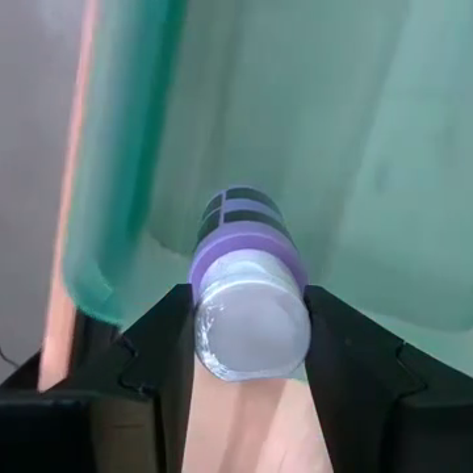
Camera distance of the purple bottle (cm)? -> Around 9.0 centimetres.
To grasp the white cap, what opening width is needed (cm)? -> It measures about 2.4 centimetres.
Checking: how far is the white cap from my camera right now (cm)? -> 9.0 centimetres, roughly.
